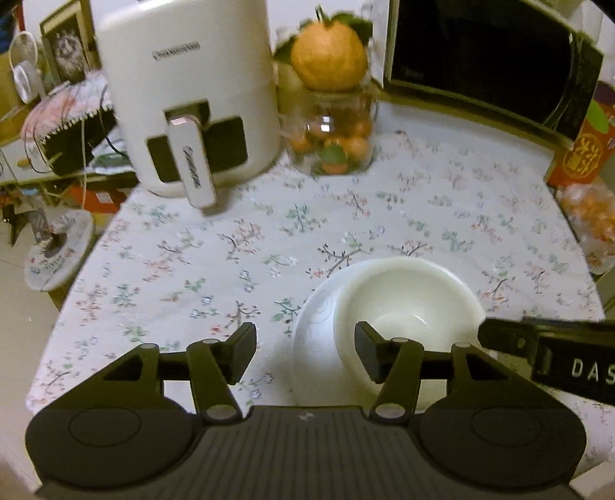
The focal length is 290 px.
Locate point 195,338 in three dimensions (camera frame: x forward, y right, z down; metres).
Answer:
(0.258, -0.107, 0.077)

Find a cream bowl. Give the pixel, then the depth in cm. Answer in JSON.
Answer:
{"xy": [408, 304], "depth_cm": 22.6}

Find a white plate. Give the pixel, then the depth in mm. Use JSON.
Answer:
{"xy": [313, 331], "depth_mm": 230}

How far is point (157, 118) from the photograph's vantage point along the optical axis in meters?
0.281

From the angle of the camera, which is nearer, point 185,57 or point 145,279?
point 185,57

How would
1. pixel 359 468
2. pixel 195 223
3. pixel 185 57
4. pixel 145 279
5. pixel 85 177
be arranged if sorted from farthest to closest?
pixel 85 177 → pixel 195 223 → pixel 145 279 → pixel 185 57 → pixel 359 468

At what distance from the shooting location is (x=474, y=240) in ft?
1.112

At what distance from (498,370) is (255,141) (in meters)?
0.374

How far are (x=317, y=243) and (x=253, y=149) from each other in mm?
165

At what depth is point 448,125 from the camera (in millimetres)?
481

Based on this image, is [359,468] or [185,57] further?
[185,57]

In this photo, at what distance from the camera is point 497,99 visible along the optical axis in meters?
0.367

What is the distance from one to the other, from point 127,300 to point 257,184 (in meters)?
0.232

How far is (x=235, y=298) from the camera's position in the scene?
0.285 metres

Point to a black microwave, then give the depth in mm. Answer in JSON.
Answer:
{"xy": [484, 58], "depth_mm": 314}

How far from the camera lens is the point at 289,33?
1.146 feet

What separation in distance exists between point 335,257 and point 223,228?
14.1cm

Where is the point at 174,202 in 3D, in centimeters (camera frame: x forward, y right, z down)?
(37.5, -18.7, -8.4)

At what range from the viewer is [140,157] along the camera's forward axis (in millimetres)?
327

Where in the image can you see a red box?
[580,150]

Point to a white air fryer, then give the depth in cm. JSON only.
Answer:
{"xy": [185, 96], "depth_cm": 27.0}

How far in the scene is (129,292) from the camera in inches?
11.37
